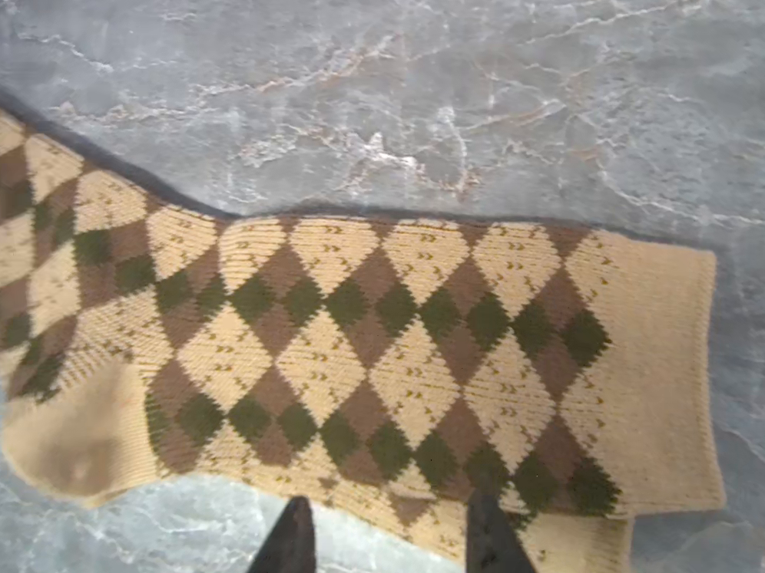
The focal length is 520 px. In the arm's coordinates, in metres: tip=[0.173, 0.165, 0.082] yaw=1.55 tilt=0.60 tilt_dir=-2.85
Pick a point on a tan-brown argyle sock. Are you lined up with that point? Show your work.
Tan-brown argyle sock: pixel (379, 369)
Spot straight below the gripper: (431, 435)
Offset right in the image: about -0.017 m
Offset up in the image: about 0.019 m
Image right, in the arm's axes = (cos(yaw), sin(yaw)) = (cos(1.55), sin(1.55)) = (0.021, 1.000)
Image up, in the arm's axes = (-sin(yaw), cos(yaw)) = (-1.000, 0.021)
Move = offset right * image right + offset up * image up = -0.017 * (0.021, 1.000) + 0.019 * (-1.000, 0.021) = (-0.019, -0.017) m
New position = tip + move = (0.173, 0.165) + (-0.019, -0.017) = (0.154, 0.148) m
Distance to move = sqrt((-0.019)^2 + (-0.017)^2) = 0.025 m
Lined up (within 0.02 m)? 0.025 >= 0.02, so no
